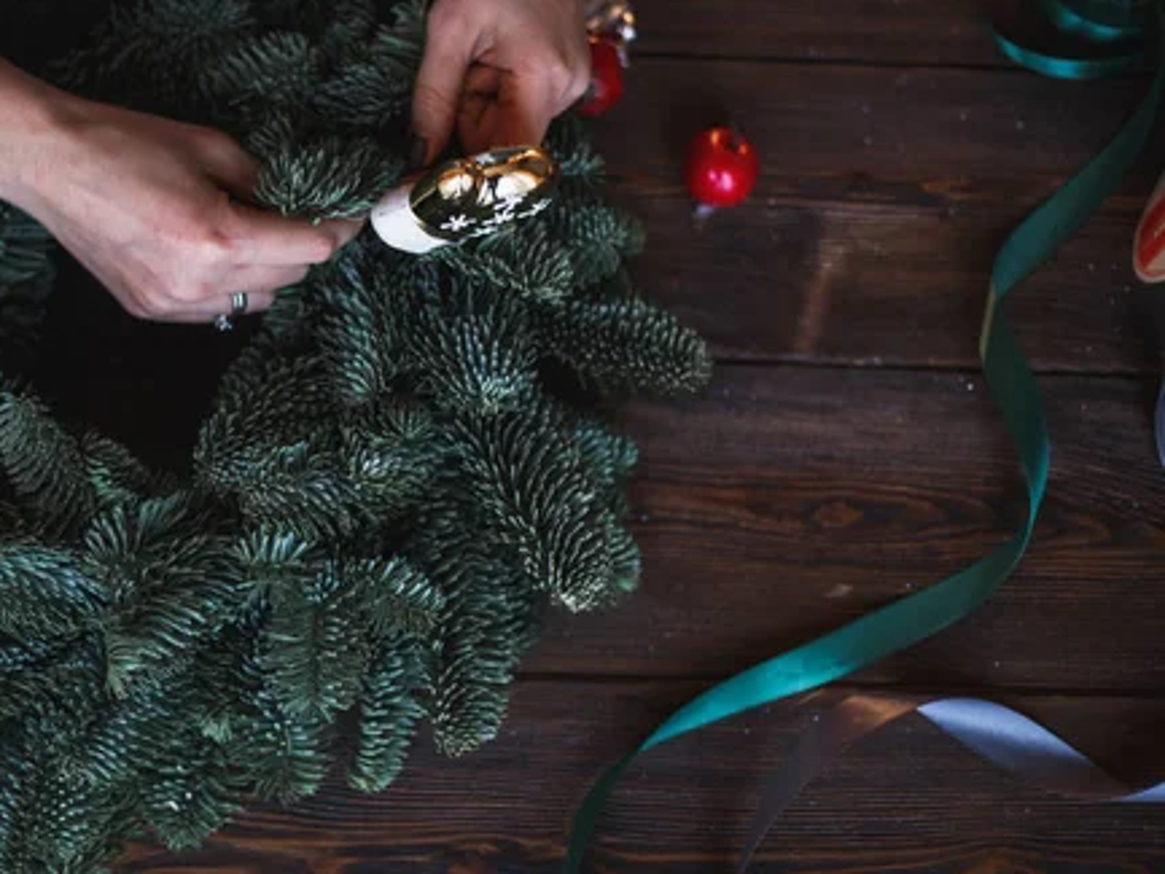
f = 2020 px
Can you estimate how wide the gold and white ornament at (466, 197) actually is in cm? ~3.9 centimeters
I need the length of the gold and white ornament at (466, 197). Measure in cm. ~9.5 centimeters
